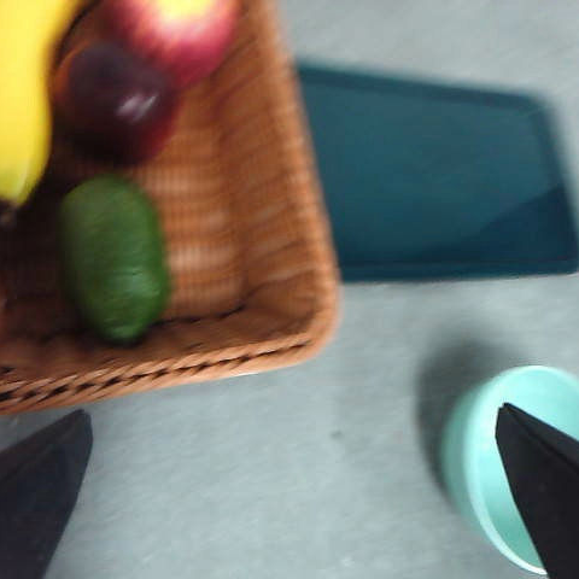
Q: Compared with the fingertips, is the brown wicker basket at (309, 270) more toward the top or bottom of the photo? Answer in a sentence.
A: The brown wicker basket at (309, 270) is closer to the top edge than the fingertips.
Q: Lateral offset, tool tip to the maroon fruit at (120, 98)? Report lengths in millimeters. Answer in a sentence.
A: The off-center distance of the maroon fruit at (120, 98) from the gripper centerline is 87 millimeters left.
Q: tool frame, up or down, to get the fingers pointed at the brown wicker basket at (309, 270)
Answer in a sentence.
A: To aim directly at the brown wicker basket at (309, 270), the end effector must shift, in its own frame, down.
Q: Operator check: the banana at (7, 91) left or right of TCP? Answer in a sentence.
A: Measured against the claw, the banana at (7, 91) lies left.
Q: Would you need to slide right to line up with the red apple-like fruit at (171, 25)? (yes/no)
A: No.
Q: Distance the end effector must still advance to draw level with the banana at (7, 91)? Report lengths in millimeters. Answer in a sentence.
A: Depth-wise, along the approach, the banana at (7, 91) lies in front of the fingers by 179 millimeters.
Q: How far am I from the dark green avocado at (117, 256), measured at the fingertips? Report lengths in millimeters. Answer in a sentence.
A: Measured from the fingertips, the dark green avocado at (117, 256) is 173 millimeters away.
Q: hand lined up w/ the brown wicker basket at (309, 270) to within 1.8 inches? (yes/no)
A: Yes.
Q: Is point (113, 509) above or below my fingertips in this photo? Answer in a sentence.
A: In the photo, point (113, 509) is below the fingertips.
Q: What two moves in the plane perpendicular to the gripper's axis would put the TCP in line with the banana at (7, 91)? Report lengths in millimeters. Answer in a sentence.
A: In the gripper's frame, pointing the fingers straight at the banana at (7, 91) calls for a shift of 141 millimeters left and 68 millimeters up.
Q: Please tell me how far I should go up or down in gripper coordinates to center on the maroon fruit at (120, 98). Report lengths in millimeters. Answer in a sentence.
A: For the arm to point straight at the maroon fruit at (120, 98), its up/down shift in the end effector's frame is 65 millimeters up.
